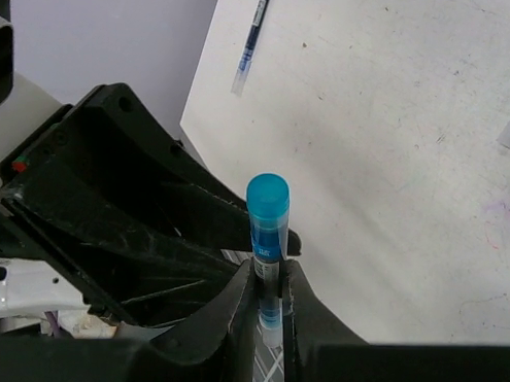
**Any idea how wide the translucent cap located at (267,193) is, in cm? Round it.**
1

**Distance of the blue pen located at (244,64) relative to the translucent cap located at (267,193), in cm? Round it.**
46

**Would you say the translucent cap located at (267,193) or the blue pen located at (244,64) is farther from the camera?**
blue pen

